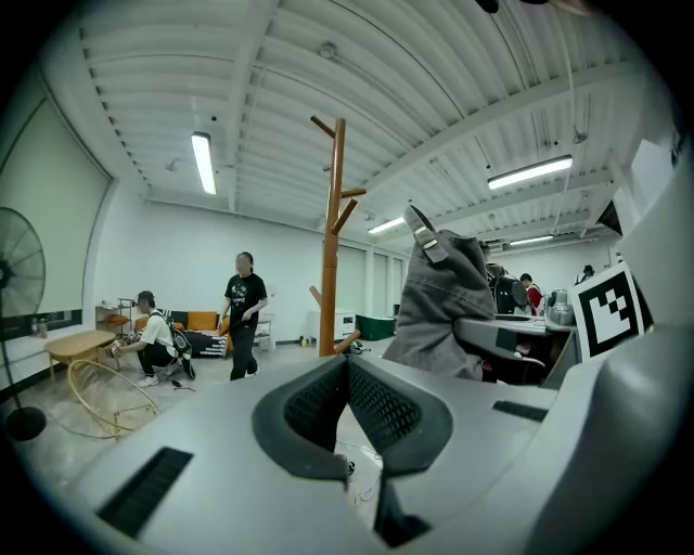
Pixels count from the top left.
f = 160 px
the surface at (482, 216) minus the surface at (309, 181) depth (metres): 0.8
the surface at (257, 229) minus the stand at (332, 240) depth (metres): 4.0
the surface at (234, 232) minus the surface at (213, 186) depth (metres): 1.7
